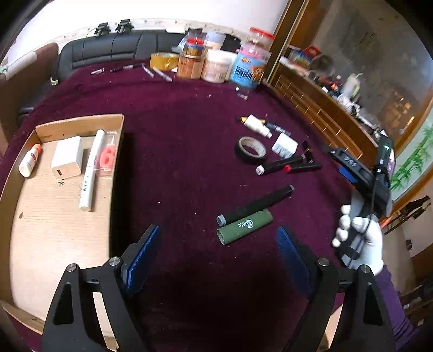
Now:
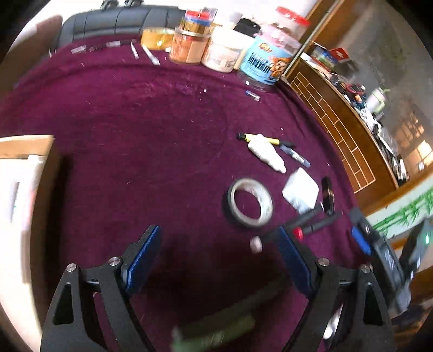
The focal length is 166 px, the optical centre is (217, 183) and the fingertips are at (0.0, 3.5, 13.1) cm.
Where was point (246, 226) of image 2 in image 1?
[251, 157]
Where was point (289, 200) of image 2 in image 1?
[276, 152]
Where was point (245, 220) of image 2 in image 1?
[250, 155]
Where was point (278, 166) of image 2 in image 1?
[265, 133]
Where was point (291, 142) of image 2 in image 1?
[274, 122]
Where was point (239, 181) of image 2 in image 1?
[243, 137]
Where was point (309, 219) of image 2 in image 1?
[295, 162]
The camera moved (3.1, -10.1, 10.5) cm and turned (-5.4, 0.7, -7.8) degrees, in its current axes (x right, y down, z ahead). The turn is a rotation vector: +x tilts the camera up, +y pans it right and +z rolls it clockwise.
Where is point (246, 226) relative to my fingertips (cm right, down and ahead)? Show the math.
Same point in image 1: (251, 157)
Lens distortion: small
Corrected for the turn = (251, 157) rotated by (5.4, -0.7, 7.8) degrees = (254, 146)
Disparity in y = 146 - 226 = -80 px
Pixels from centre = 146 - 183 = -37 px
Depth = (focal length * move down - pixels from centre * move ahead) / disparity = (166 * (-10.1) - (-37) * 10.5) / (-80) = (-1676.6 - (-388.5)) / (-80) = -1288.1 / (-80) = 16.1 cm
Right of the camera ≈ 2.9 cm
Down from the camera ≈ 4.3 cm
Offset = (right, down, depth) - fingertips = (2.9, 4.3, 16.1) - (0.0, 3.5, 13.1) = (2.9, 0.8, 3.0) cm
Would closing now pinch that exact spot? no
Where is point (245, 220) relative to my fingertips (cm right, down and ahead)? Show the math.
Same point in image 1: (250, 155)
Lens distortion: small
Corrected for the turn = (250, 155) rotated by (5.4, -0.7, 7.8) degrees = (253, 143)
Disparity in y = 143 - 220 = -77 px
Pixels from centre = 143 - 183 = -40 px
Depth = (focal length * move down - pixels from centre * move ahead) / disparity = (166 * (-10.1) - (-40) * 10.5) / (-77) = (-1676.6 - (-420)) / (-77) = -1256.6 / (-77) = 16.3 cm
Right of the camera = (x - centre x) * depth / focal length = (245 - 217) * 16.3 / 166 = 2.7 cm
Down from the camera = (y - centre y) * depth / focal length = (220 - 183) * 16.3 / 166 = 3.6 cm
Offset = (right, down, depth) - fingertips = (2.7, 3.6, 16.3) - (0.0, 3.5, 13.1) = (2.7, 0.1, 3.2) cm
Would closing now pinch that exact spot? no
